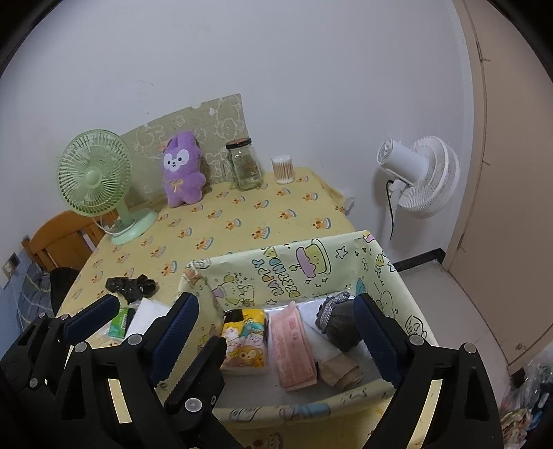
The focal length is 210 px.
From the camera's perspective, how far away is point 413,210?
0.575 metres

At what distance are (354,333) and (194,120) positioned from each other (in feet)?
2.239

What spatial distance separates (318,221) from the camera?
1.347 feet

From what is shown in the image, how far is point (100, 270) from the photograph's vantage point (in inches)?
15.98

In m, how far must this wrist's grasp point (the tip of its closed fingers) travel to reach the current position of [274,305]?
0.126

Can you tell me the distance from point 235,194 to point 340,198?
400 mm

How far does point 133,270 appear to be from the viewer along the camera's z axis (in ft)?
1.264

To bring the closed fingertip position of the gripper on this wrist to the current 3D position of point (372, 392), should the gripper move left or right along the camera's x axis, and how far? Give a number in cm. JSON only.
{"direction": "right", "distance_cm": 5.5}

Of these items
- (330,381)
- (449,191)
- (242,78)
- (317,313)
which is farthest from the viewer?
(242,78)

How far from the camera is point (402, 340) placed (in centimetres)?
6.7

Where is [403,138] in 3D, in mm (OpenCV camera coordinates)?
(502, -387, 655)

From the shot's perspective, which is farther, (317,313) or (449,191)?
(449,191)

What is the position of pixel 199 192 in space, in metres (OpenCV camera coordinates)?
(-0.223, -0.135, 0.593)

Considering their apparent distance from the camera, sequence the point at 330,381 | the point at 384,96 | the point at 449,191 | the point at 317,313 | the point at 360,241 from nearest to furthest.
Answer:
the point at 330,381 < the point at 360,241 < the point at 317,313 < the point at 449,191 < the point at 384,96

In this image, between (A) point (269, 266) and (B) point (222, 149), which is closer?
(A) point (269, 266)

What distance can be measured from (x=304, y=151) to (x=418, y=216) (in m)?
0.442

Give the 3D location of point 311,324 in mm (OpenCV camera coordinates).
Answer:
(41, 99, 227)

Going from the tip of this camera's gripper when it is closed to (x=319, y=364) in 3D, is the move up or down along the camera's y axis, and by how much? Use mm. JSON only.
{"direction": "down", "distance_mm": 81}

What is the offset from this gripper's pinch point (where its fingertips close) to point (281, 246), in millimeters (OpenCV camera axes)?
(5, -28, 81)

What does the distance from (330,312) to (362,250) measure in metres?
0.073

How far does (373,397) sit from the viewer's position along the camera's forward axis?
8.7cm

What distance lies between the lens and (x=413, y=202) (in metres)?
0.569

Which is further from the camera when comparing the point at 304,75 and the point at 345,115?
the point at 345,115

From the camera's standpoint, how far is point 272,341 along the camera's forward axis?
212 mm

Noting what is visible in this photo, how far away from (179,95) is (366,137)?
2.118 ft

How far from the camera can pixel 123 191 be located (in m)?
0.436

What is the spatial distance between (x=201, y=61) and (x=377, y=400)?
2.551ft
